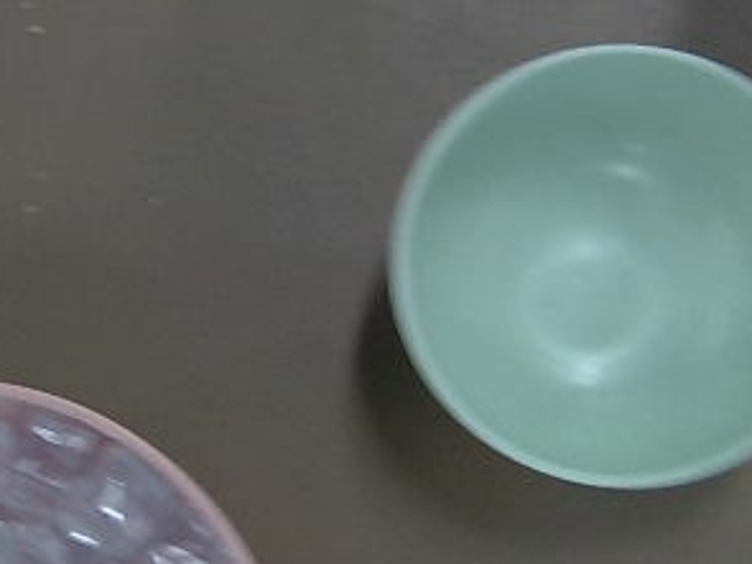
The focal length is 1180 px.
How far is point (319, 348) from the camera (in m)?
0.41
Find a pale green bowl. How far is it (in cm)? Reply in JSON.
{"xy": [623, 248], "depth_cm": 40.2}
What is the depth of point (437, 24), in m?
0.43
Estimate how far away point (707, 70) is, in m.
0.36
